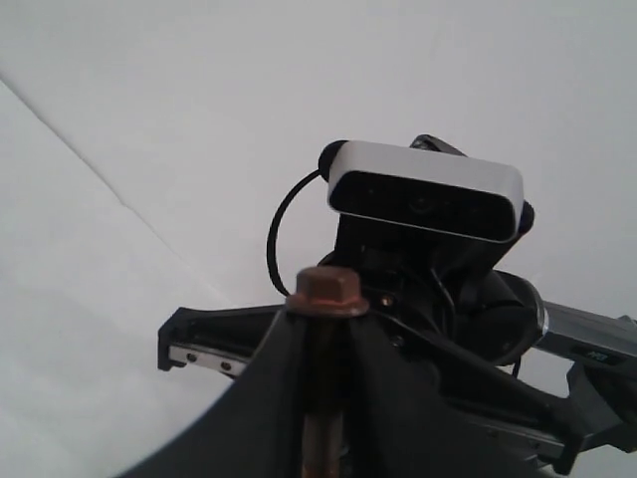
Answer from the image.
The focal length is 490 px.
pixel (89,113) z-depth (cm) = 64
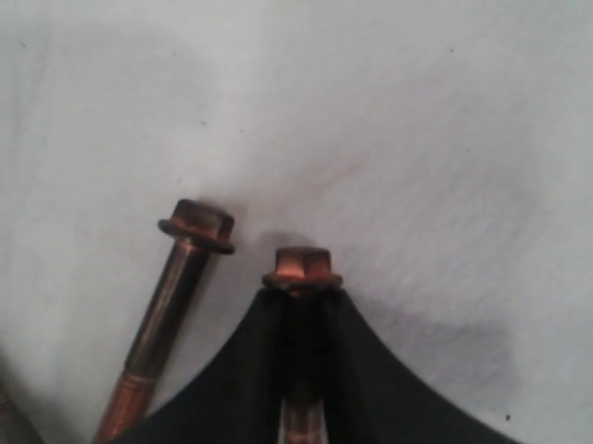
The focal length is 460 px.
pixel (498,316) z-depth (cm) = 12
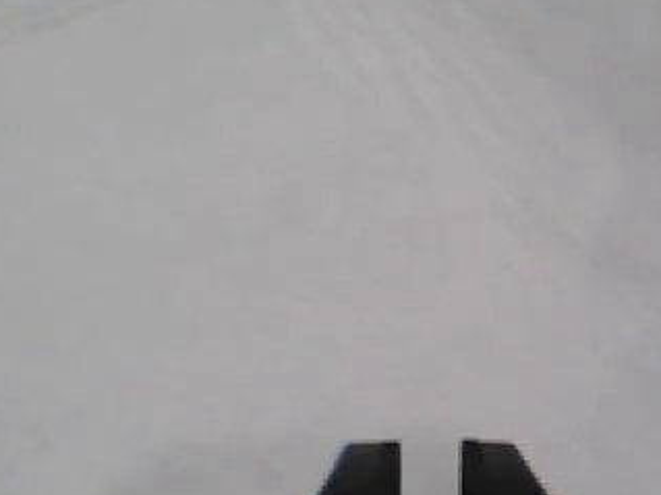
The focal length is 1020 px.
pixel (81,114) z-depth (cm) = 27
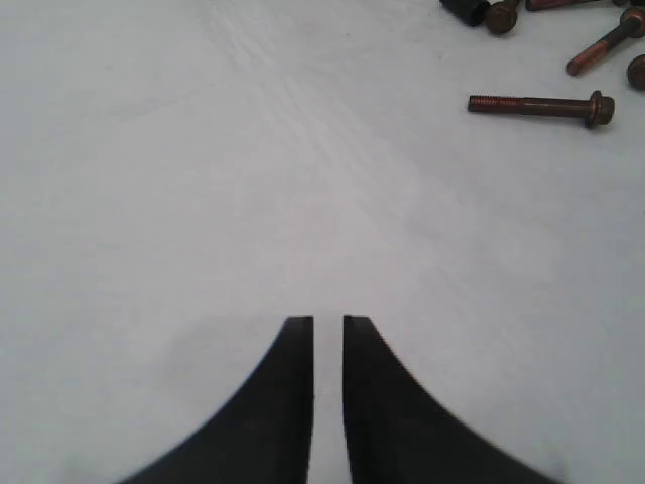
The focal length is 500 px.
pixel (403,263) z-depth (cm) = 22
